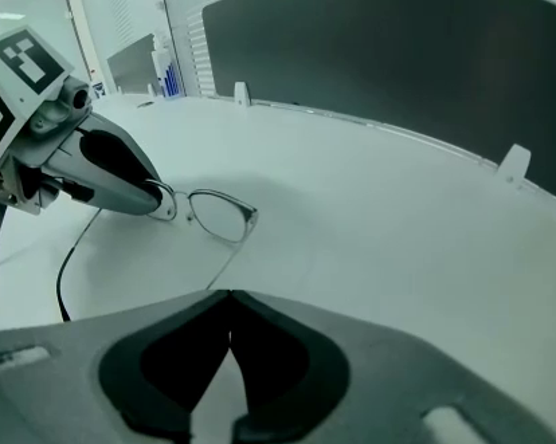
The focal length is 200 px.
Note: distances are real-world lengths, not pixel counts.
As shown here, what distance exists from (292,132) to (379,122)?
0.512 ft

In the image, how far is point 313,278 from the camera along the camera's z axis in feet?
0.527

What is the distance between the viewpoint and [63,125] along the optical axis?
96 mm

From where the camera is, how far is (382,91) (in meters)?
0.280

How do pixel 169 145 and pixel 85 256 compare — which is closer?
pixel 85 256

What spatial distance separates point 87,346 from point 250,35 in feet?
1.681

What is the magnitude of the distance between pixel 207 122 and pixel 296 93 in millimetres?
199

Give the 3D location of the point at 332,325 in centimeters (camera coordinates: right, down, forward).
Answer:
(2.2, 4.0, 7.7)

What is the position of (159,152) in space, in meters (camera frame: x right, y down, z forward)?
(-0.207, -0.120, 0.300)

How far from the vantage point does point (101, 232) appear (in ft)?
0.576

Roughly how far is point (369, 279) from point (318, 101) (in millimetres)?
337

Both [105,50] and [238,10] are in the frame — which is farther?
[105,50]

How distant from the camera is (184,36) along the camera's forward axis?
0.411 metres

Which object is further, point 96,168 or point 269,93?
point 269,93

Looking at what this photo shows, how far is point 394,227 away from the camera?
19.2 centimetres

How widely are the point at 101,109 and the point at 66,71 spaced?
0.939 metres

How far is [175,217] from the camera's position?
0.198m

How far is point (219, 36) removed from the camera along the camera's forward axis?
348 mm

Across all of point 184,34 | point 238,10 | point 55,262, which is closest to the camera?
point 55,262

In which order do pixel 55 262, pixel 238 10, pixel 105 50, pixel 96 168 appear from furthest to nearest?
pixel 105 50 > pixel 238 10 > pixel 55 262 > pixel 96 168

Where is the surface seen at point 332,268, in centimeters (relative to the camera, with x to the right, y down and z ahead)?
(4.4, 3.8, 16.6)

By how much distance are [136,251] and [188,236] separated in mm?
55

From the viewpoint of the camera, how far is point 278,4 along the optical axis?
9.66 inches
